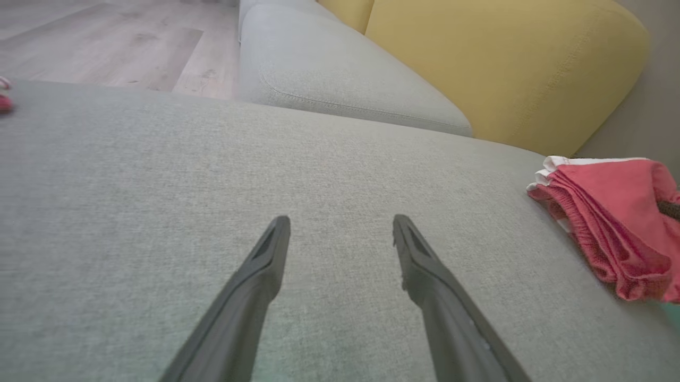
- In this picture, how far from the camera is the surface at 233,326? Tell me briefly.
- That's 6.1 cm.
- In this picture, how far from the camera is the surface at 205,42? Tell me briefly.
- That's 164.0 cm.
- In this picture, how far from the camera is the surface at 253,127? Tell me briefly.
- That's 25.5 cm.
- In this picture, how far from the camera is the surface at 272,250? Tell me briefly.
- That's 8.4 cm.
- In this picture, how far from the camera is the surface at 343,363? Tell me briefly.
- That's 11.9 cm.
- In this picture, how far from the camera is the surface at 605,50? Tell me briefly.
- That's 51.4 cm.
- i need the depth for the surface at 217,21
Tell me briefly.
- Roughly 213.2 cm from the viewpoint.
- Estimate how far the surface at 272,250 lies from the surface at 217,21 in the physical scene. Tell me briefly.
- About 276.2 cm, straight-line.
